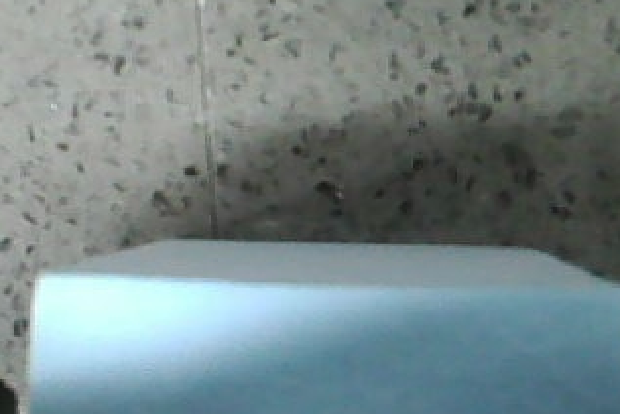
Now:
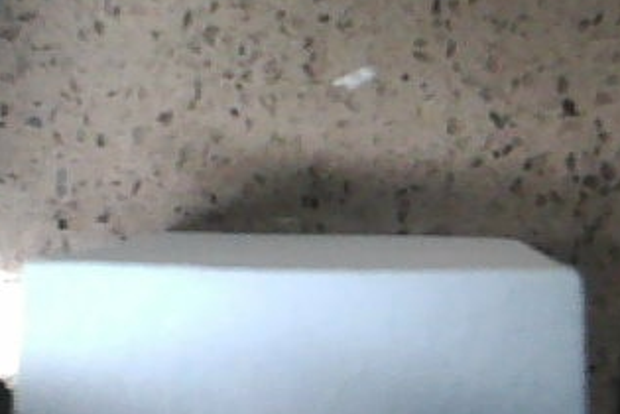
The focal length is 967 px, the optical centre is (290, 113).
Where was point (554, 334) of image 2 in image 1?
moved
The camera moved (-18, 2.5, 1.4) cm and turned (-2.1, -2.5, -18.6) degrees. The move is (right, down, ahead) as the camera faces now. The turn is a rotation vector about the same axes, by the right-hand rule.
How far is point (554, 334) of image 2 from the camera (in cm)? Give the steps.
Match in image 1: it moved, so can't triangulate
Depth by eye ≈ 9.3 cm
